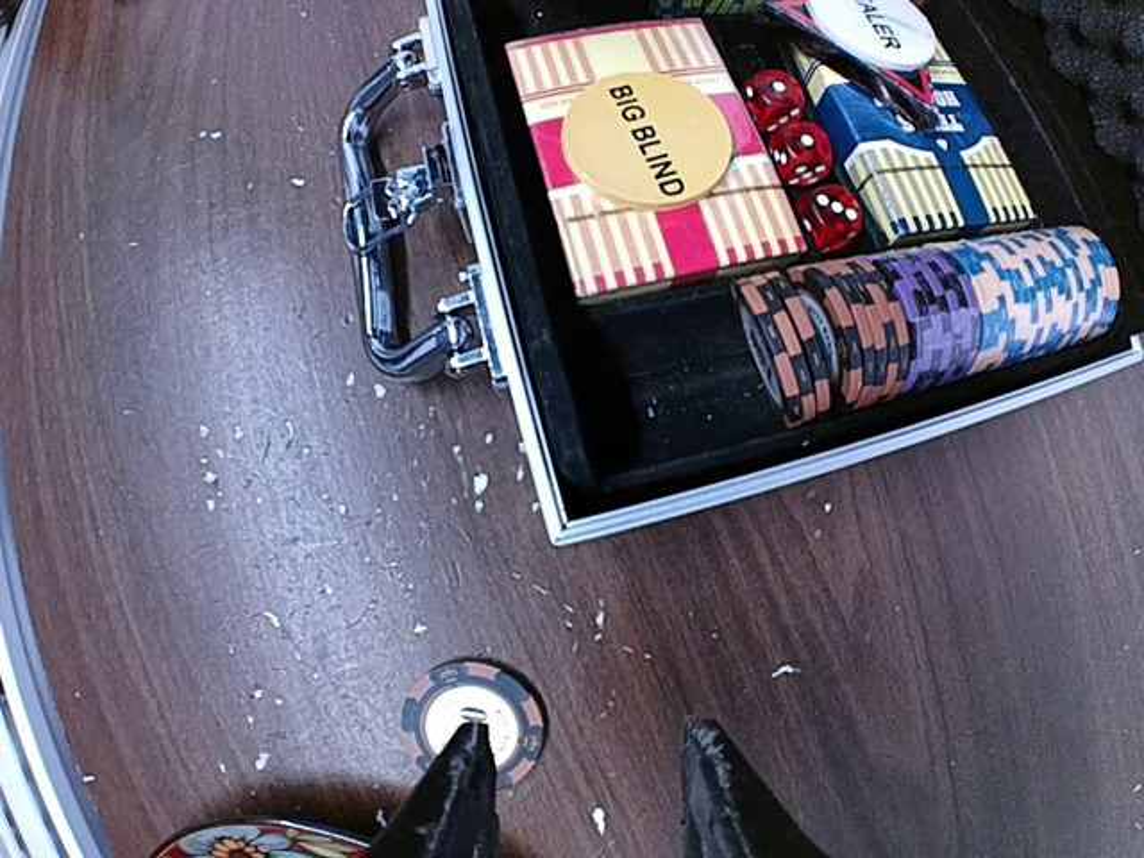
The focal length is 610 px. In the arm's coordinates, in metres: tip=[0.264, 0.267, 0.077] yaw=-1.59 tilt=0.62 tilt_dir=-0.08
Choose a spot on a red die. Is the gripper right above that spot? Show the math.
Red die: pixel (828, 210)
Spot straight below the gripper: (580, 674)
Error right in the picture ≈ 0.074 m
Error up in the picture ≈ 0.127 m
Picture right, in the arm's axes = (cos(yaw), sin(yaw)) = (cos(-1.59), sin(-1.59)) = (-0.019, -1.000)
Picture up, in the arm's axes = (-sin(yaw), cos(yaw)) = (1.000, -0.019)
Move = error right * picture right + error up * picture up = 0.074 * (-0.019, -1.000) + 0.127 * (1.000, -0.019) = (0.126, -0.076) m
New position = tip + move = (0.264, 0.267) + (0.126, -0.076) = (0.390, 0.191) m
Length of the move = sqrt(0.126^2 + (-0.076)^2) = 0.147 m
Lined up (within 0.02 m)? 0.147 >= 0.02, so no
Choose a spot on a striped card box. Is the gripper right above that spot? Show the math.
Striped card box: pixel (626, 251)
Spot straight below the gripper: (580, 674)
Error right in the picture ≈ 0.013 m
Error up in the picture ≈ 0.108 m
Picture right, in the arm's axes = (cos(yaw), sin(yaw)) = (cos(-1.59), sin(-1.59)) = (-0.019, -1.000)
Picture up, in the arm's axes = (-sin(yaw), cos(yaw)) = (1.000, -0.019)
Move = error right * picture right + error up * picture up = 0.013 * (-0.019, -1.000) + 0.108 * (1.000, -0.019) = (0.108, -0.015) m
New position = tip + move = (0.264, 0.267) + (0.108, -0.015) = (0.372, 0.252) m
Length of the move = sqrt(0.108^2 + (-0.015)^2) = 0.109 m
Lined up (within 0.02 m)? 0.109 >= 0.02, so no
